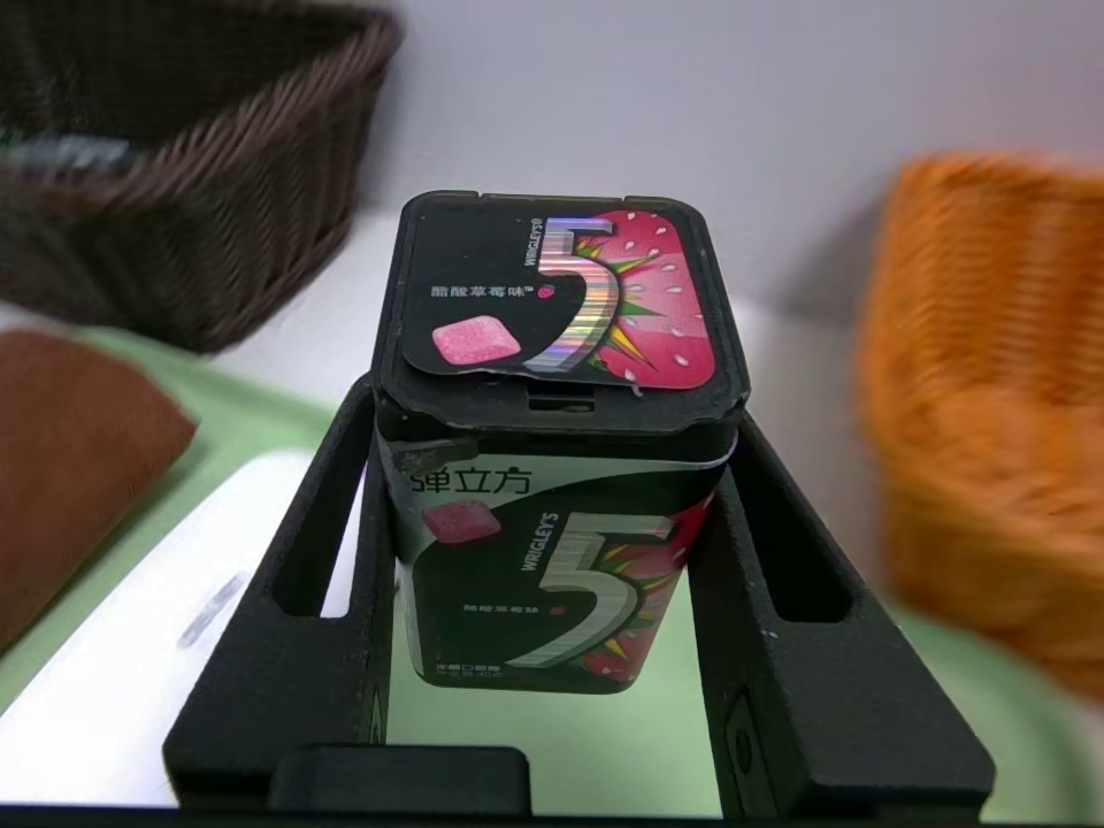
Operator: The can located at <559, 369> — depth? Tell me briefly.
Robot: The camera is 89 mm from the can located at <559, 369>.
Operator: The orange basket located at <1029, 326> — depth? Tell me briefly.
Robot: The camera is 285 mm from the orange basket located at <1029, 326>.
Operator: Before I do anything, I need to know how wide the can located at <559, 369> is. Tell me briefly.
Robot: Roughly 43 mm.
Operator: The can located at <559, 369> length? Tell me briefly.
Robot: Approximately 85 mm.
